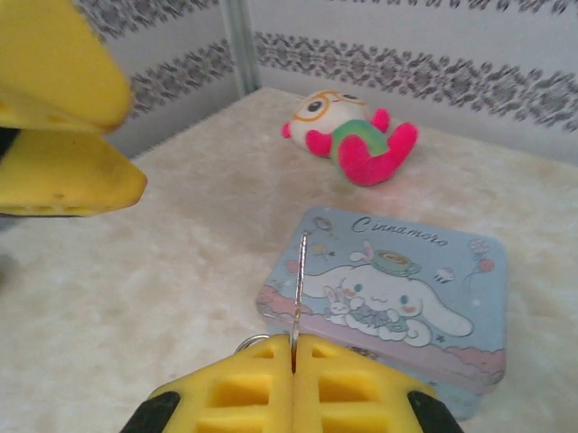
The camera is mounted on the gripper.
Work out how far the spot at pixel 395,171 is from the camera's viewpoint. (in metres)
0.474

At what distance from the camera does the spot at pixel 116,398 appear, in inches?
12.1

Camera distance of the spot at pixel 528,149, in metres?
0.498

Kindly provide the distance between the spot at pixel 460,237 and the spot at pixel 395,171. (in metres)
0.193

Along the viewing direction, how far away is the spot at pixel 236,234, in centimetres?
44.2

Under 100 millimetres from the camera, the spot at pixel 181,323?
No

